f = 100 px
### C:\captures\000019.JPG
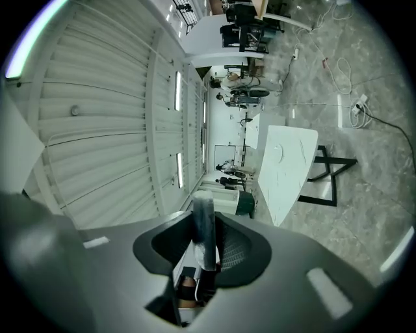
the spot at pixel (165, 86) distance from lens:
8 feet.
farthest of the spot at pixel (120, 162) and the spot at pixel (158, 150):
The spot at pixel (158, 150).
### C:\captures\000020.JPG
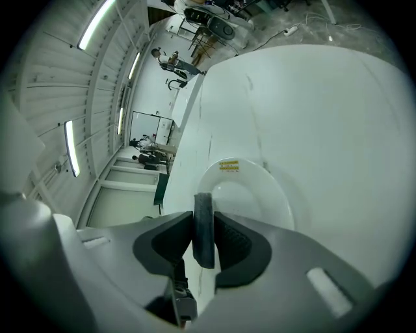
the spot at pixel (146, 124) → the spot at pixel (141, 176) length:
8 feet.
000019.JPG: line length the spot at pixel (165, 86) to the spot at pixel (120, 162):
9 feet.
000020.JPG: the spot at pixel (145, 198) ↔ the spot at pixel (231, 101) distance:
14 feet.
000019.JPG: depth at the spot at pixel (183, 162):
15 feet.
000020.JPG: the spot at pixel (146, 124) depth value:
10 feet.
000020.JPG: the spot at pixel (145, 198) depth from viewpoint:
11 feet.
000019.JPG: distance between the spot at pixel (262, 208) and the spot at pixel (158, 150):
12 feet.
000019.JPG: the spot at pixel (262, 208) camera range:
9 feet.
